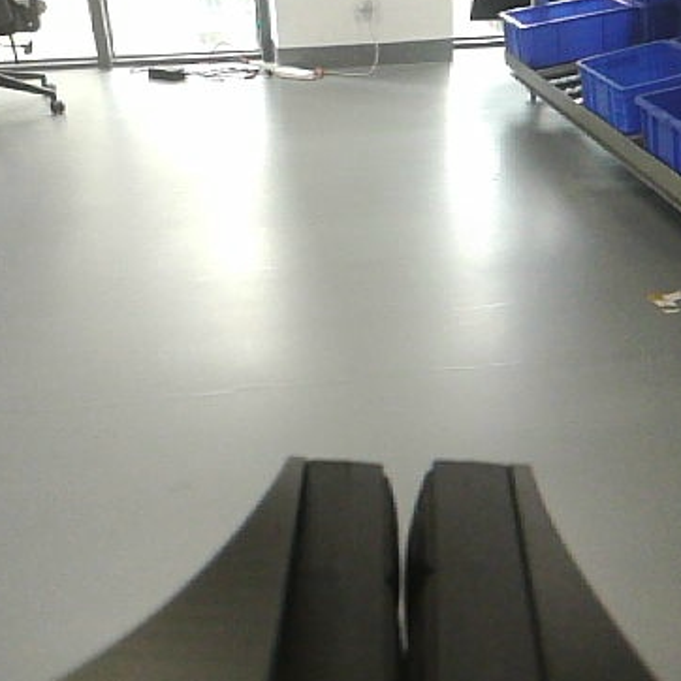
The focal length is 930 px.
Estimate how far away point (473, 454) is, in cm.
173.8
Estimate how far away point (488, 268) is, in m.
2.461
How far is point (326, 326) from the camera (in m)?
2.195
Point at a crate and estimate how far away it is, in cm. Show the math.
Pixel: (546, 34)
Opposite edges: (507, 42), (640, 17)
Apparent span = sqrt((640 - 507)^2 + (42 - 17)^2) = 135 px
Real span ≈ 49.5 cm
Distance = focal length * real span / apparent span = 930 * 49.5 / 135 = 341.0 cm
